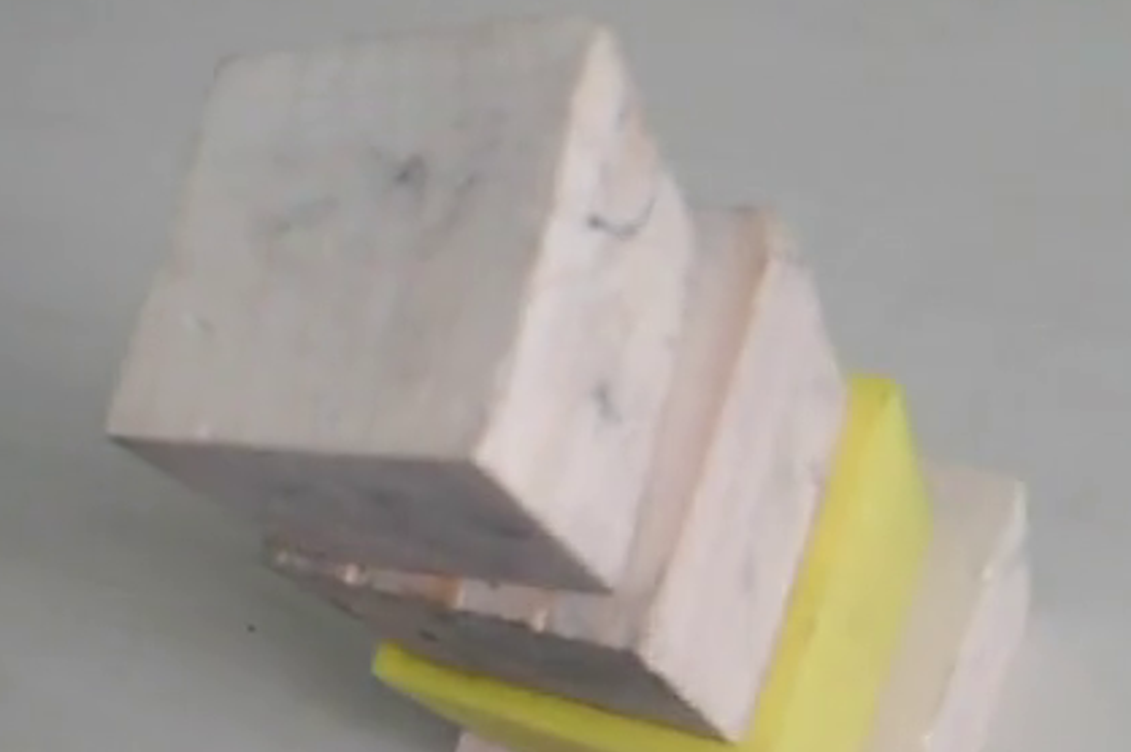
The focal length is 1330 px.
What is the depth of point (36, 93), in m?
0.52
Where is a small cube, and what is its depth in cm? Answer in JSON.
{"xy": [401, 350], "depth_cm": 11.3}
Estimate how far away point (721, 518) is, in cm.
14.4
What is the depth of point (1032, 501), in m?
0.31
